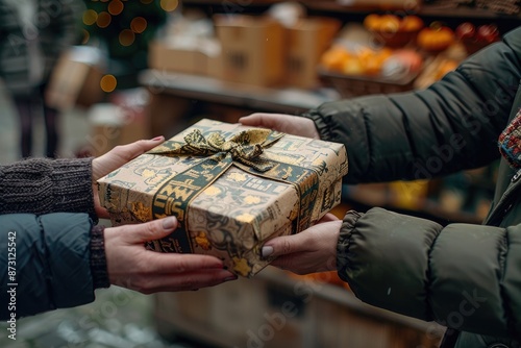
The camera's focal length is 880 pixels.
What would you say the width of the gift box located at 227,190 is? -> 20.8 centimetres
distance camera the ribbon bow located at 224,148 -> 126.5 centimetres
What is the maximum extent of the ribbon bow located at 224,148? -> 19.1 centimetres
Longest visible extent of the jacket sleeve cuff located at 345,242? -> 9.1 centimetres
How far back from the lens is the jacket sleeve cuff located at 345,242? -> 117.8 centimetres
